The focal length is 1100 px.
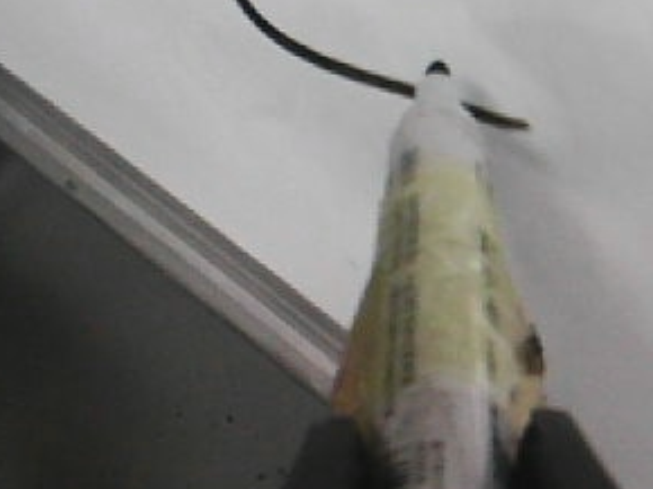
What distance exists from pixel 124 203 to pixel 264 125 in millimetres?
55

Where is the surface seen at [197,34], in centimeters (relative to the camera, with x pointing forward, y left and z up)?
(24.6, 2.8, 4.6)

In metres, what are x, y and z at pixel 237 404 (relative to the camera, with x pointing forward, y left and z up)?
(1.139, 0.088, -0.161)

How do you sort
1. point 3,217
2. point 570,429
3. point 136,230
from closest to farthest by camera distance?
point 570,429
point 136,230
point 3,217

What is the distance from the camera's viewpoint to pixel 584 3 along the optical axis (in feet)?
0.60

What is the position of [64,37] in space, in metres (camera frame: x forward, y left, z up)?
(0.276, 0.063, 0.050)

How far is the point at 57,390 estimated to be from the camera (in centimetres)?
118.7

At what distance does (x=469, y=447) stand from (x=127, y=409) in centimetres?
108.4

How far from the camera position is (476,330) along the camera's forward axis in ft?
0.42

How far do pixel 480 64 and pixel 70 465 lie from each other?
3.377 ft

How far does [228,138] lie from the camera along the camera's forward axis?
0.25 meters

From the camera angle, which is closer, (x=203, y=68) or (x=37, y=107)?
(x=203, y=68)

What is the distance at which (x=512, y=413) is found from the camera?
0.12m

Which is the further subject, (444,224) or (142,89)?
(142,89)

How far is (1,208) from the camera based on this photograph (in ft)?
4.15

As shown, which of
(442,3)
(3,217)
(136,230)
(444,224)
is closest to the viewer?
(444,224)

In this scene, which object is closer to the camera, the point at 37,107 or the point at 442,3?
the point at 442,3

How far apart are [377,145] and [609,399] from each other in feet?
0.23

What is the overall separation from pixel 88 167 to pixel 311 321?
72 millimetres

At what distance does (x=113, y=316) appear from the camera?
1.20 metres

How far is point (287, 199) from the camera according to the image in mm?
250

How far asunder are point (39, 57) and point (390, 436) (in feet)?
0.65

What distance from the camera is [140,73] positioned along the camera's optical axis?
0.863 feet
